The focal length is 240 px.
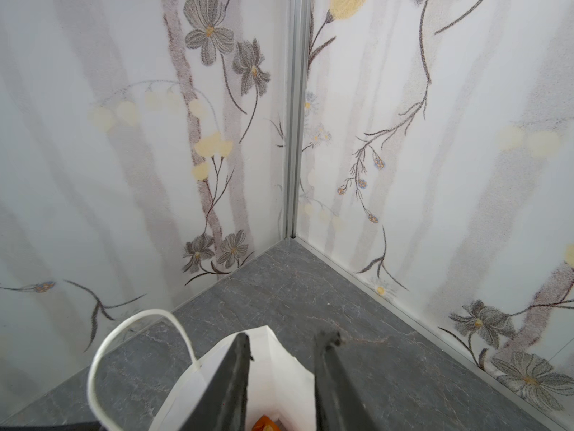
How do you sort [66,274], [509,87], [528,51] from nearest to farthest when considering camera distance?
[528,51], [509,87], [66,274]

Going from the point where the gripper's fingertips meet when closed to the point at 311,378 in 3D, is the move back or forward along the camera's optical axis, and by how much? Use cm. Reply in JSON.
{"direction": "back", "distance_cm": 2.3}

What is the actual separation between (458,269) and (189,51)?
24.60 inches

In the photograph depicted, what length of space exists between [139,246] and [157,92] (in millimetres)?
279

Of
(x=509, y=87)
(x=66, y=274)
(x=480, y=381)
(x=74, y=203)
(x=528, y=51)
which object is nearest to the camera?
(x=528, y=51)

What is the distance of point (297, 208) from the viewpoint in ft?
2.486

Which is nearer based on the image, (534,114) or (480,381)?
(534,114)

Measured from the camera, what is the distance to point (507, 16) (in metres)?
0.324

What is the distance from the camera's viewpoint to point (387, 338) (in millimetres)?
539

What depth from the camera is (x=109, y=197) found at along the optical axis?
409 millimetres

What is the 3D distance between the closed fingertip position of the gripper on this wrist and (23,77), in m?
0.425

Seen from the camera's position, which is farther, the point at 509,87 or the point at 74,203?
the point at 74,203

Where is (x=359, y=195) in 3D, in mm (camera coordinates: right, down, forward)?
(174, -45, 591)

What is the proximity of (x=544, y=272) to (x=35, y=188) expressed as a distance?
0.781 meters

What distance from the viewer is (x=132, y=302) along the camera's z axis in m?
0.526

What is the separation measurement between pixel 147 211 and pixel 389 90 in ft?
1.677

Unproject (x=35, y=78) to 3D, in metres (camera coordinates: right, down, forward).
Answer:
(-0.318, -0.161, 0.292)

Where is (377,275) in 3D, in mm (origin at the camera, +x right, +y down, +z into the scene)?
(231, 142, 635)

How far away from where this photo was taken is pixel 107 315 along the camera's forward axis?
49.5 centimetres

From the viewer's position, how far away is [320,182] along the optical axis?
0.659 m

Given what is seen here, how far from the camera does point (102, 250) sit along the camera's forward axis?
0.436m

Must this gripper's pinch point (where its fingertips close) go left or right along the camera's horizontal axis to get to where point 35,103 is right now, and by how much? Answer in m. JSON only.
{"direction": "left", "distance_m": 0.322}

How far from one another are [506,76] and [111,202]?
63.9 cm

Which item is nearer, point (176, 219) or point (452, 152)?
point (452, 152)

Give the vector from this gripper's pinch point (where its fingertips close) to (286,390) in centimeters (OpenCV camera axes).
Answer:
(0.3, 14.4, 19.7)

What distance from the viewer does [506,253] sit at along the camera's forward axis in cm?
42.9

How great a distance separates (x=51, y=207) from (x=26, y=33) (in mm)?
214
